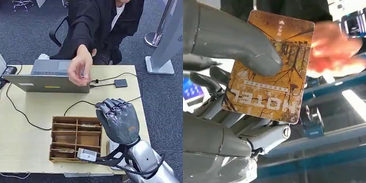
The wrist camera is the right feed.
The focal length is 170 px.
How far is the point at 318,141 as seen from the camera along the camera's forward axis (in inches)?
90.56

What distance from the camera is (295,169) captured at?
226.9cm

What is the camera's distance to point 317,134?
218.5cm

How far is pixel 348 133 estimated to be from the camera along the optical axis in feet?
7.32

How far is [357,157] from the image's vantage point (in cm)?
205.3

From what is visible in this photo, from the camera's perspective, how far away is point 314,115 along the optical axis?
7.047ft

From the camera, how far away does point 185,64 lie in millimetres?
1223

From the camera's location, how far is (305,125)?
2.20m

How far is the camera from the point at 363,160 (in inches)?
80.98
